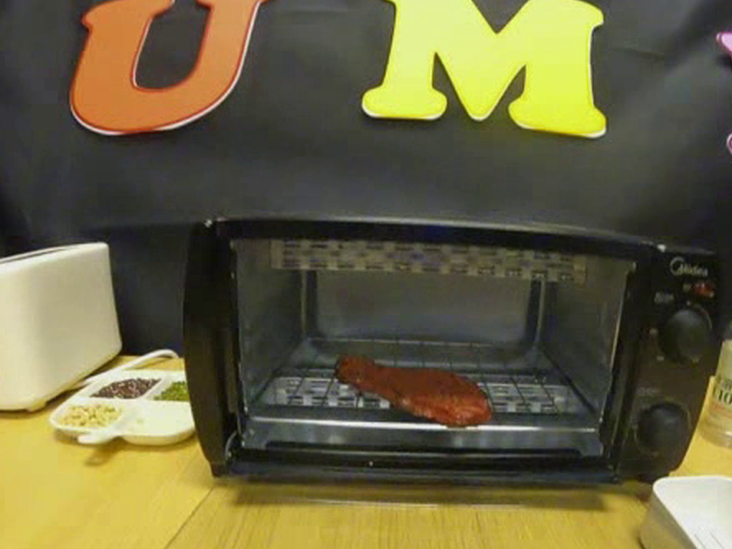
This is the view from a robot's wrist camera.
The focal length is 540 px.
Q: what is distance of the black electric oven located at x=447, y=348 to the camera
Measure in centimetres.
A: 50.4cm
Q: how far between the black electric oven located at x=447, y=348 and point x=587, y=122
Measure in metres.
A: 0.413m
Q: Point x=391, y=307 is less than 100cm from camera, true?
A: yes
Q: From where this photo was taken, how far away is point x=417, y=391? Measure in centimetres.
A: 34.0cm
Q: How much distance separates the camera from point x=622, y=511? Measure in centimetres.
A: 27.5cm
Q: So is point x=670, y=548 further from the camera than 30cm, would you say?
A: no
